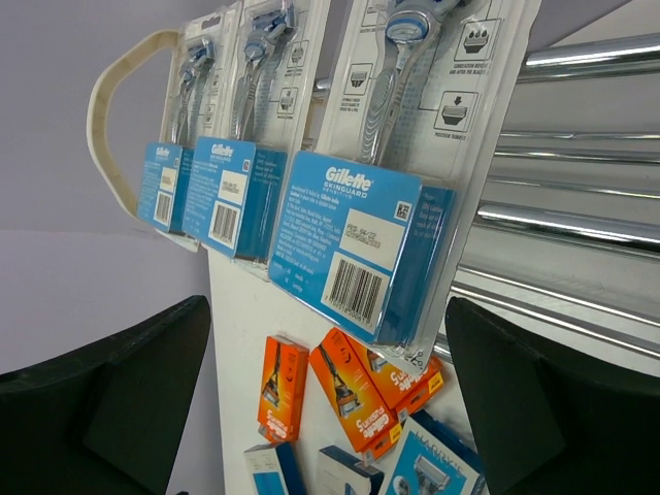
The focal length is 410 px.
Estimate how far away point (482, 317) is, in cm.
11.3
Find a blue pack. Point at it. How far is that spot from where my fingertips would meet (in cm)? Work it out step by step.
Where the fingertips would meet: pixel (319, 297), depth ≈ 14.9 cm
Blue pack: pixel (234, 188), depth ≈ 25.6 cm
Ahead = object depth − fingertip depth = 25.6 − 14.9 = 10.7 cm
Right of the fingertips ≈ -5.6 cm
Down from the fingertips ≈ -5.5 cm
Distance = √(ahead² + right² + down²) = √(10.7² + (-5.6)² + (-5.5)²) = 13.3 cm
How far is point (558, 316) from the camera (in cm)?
45.6
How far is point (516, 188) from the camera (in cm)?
49.5
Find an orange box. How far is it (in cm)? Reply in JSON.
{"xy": [285, 356], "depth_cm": 76.0}
